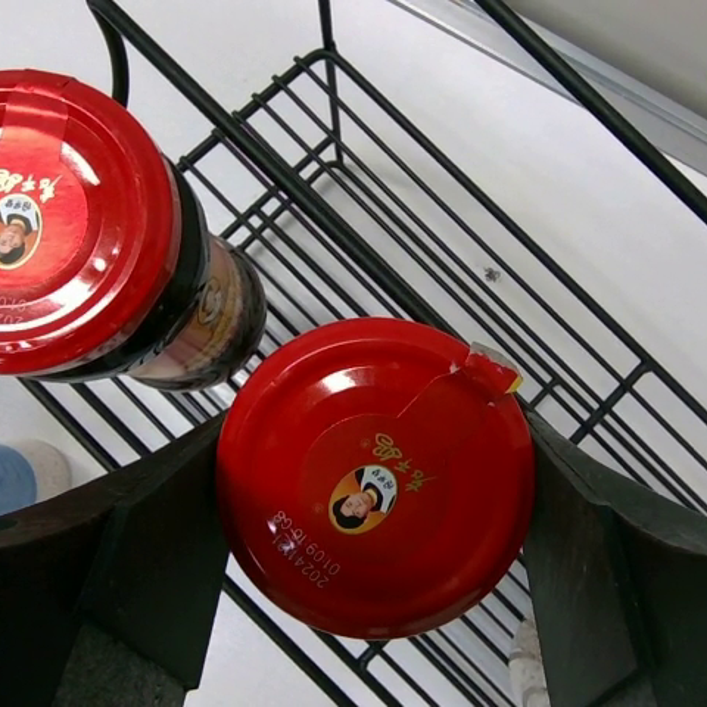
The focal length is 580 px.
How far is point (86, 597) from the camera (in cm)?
7.3
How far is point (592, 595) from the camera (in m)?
0.083
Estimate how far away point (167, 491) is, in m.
0.097
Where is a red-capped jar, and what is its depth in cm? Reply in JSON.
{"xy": [71, 264], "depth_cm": 11.9}
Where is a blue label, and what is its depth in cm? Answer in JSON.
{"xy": [6, 479], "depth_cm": 31.6}
